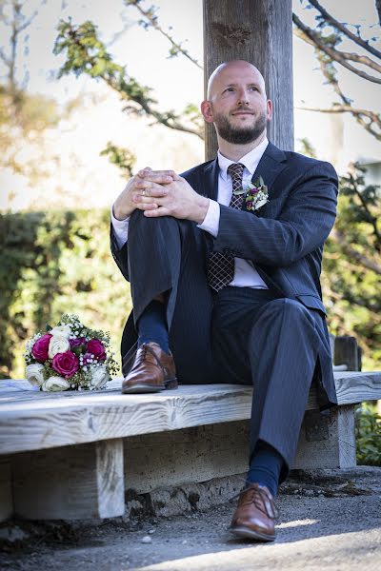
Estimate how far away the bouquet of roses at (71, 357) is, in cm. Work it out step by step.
Opposite edges: (24, 364), (117, 364)
Physical span ≈ 34.0 cm
Apparent span = 117 - 24 = 93 px
Focal length ≈ 1470 px
Depth = focal length * physical span / apparent span = 1470 * 34.0 / 93 = 537.4 cm
